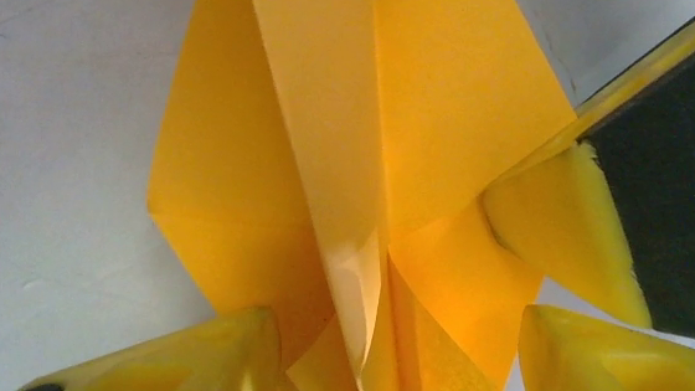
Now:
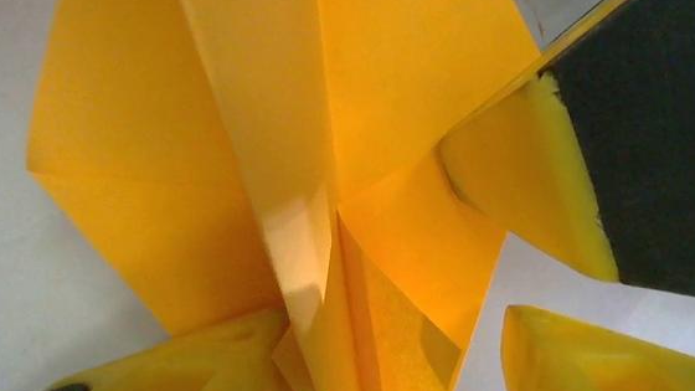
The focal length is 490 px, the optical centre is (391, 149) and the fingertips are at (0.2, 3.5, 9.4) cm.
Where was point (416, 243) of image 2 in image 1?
[458, 284]
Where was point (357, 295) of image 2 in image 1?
[404, 331]
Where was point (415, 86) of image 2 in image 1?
[459, 139]
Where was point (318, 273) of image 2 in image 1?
[368, 307]
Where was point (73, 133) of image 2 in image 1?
[179, 180]
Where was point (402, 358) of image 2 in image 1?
[442, 390]
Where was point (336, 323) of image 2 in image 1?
[383, 354]
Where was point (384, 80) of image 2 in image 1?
[431, 134]
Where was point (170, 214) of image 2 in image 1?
[251, 250]
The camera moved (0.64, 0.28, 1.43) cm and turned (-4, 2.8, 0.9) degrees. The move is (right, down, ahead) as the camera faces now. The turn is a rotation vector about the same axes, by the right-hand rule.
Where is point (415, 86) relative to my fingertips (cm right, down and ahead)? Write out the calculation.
In image 1: (459, 139)
Lens distortion: small
Without the rotation = (459, 139) rotated by (4, -2.8, -0.9) degrees = (435, 104)
Parallax in x = 435 - 415 = 20 px
Pixels from centre = 435 - 391 = 44 px
Depth = (focal length * move right - pixels from centre * move ahead) / parallax = (490 * 0.64 - 44 * 1.43) / 20 = (313.6 - 62.92) / 20 = 250.68 / 20 = 12.5 cm
Right of the camera = (x - centre x) * depth / focal length = (415 - 391) * 12.5 / 490 = 0.6 cm
Down from the camera = (y - centre y) * depth / focal length = (86 - 149) * 12.5 / 490 = -1.6 cm
From the fingertips = (right, down, depth) - fingertips = (0.6, -1.6, 12.5) - (0.2, 3.5, 9.4) = (0.4, -5.1, 3.1) cm
Between the fingers? no
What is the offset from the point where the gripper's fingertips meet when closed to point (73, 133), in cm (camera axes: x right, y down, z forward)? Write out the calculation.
In image 1: (179, 180)
Lens distortion: small
Without the rotation = (179, 180) rotated by (4, -2.8, -0.9) degrees = (151, 150)
Parallax in x = 151 - 73 = 78 px
Pixels from centre = 151 - 391 = -240 px
Depth = (focal length * move right - pixels from centre * move ahead) / parallax = (490 * 0.64 - (-240) * 1.43) / 78 = (313.6 - (-343.2)) / 78 = 656.8 / 78 = 8.4 cm
Right of the camera = (x - centre x) * depth / focal length = (73 - 391) * 8.4 / 490 = -5.5 cm
Down from the camera = (y - centre y) * depth / focal length = (133 - 149) * 8.4 / 490 = -0.3 cm
From the fingertips = (right, down, depth) - fingertips = (-5.5, -0.3, 8.4) - (0.2, 3.5, 9.4) = (-5.7, -3.8, -1.0) cm
Between the fingers? no
